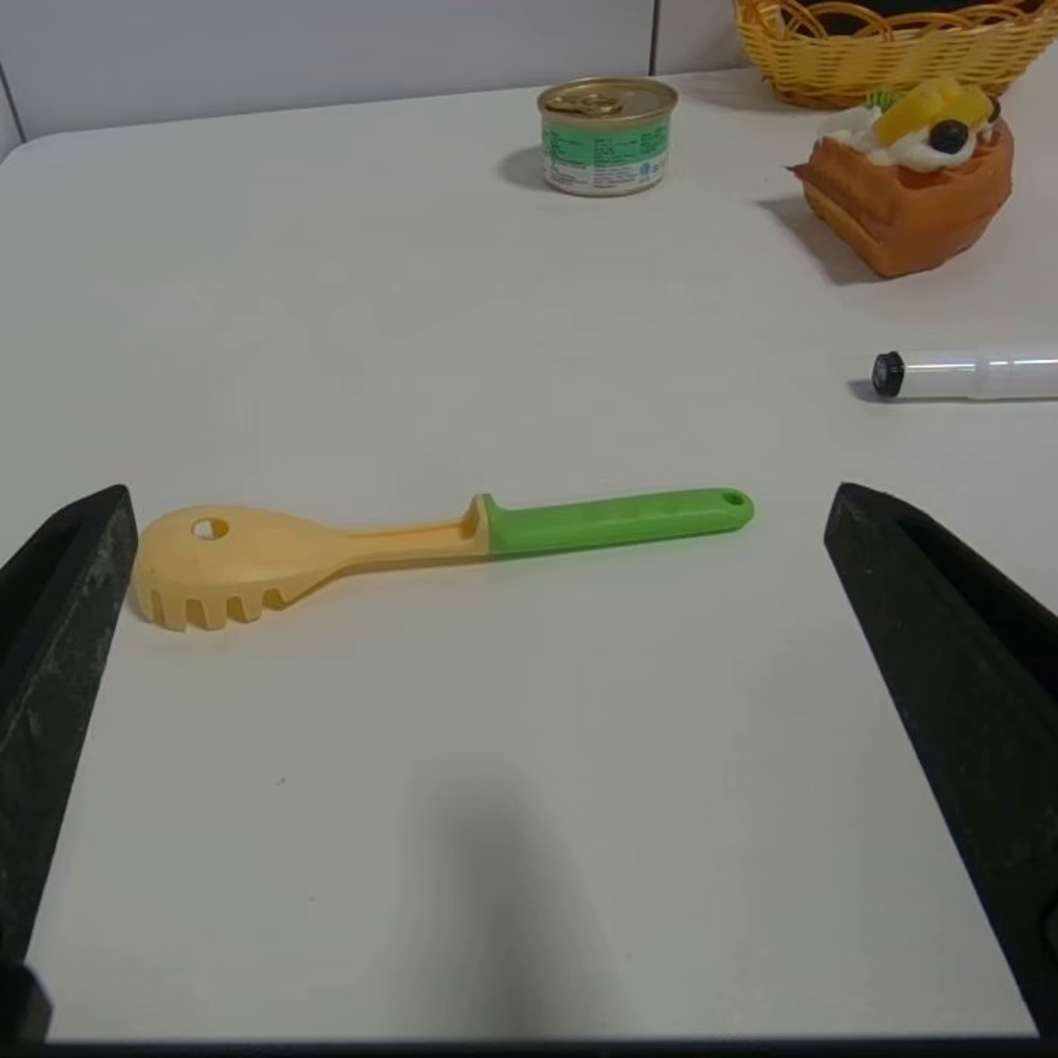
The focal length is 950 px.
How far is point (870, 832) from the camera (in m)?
0.205
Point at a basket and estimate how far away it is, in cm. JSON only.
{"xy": [810, 78], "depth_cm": 51.3}
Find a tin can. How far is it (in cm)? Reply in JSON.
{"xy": [601, 112], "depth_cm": 45.5}
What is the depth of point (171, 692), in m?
0.251
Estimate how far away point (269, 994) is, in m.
0.191
